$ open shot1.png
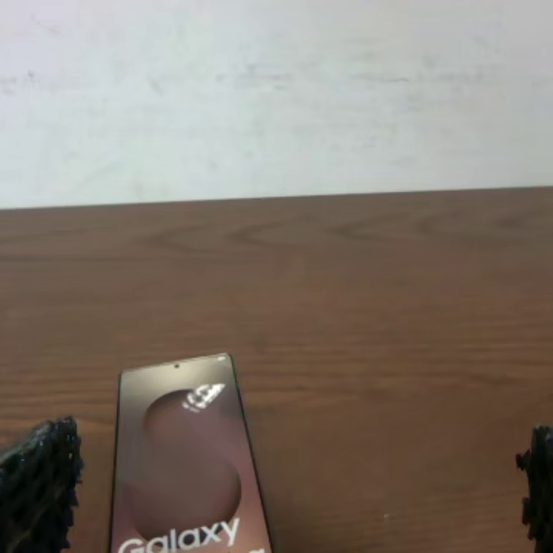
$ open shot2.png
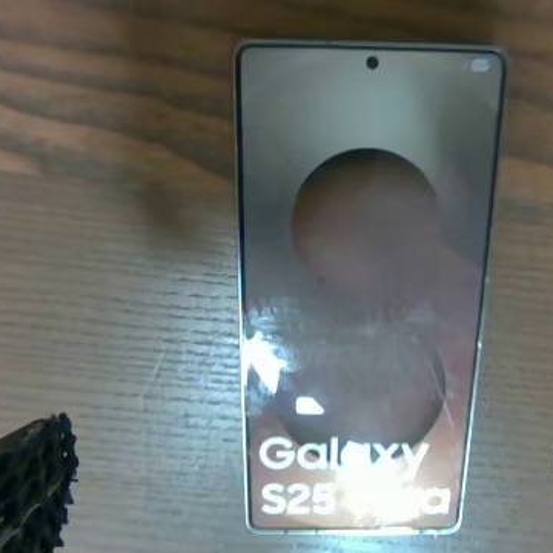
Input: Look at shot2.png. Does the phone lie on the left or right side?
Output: Right.
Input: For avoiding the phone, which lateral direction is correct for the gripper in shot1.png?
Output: Right.
